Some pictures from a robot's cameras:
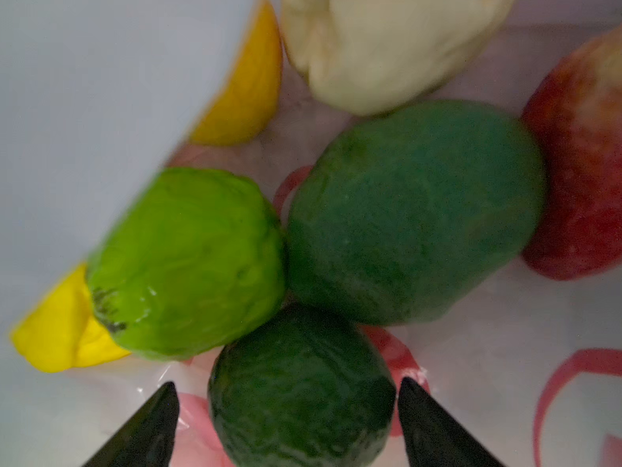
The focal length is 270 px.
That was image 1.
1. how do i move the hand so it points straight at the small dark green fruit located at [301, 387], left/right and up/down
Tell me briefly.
6 mm right and 13 mm up should do it.
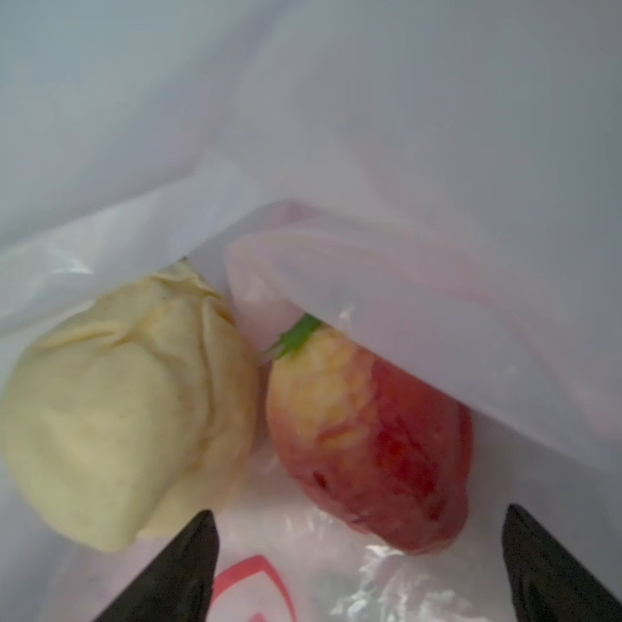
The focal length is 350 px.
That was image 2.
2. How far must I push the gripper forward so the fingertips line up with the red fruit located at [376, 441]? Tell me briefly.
The red fruit located at [376, 441] is 9 mm ahead.
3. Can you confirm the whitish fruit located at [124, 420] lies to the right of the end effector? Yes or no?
no
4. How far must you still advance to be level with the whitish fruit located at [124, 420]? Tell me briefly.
I'd say 14 mm.
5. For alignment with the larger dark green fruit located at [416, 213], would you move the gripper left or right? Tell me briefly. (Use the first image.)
It's right for the larger dark green fruit located at [416, 213].
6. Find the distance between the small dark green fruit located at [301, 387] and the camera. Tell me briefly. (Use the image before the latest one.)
I'd estimate 82 mm.
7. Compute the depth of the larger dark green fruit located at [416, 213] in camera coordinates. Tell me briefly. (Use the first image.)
That's 70 mm.
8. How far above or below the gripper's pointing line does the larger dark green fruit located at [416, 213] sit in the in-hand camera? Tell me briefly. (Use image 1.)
62 mm up in the wrist view.
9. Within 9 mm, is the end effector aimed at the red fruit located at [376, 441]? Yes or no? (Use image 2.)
no
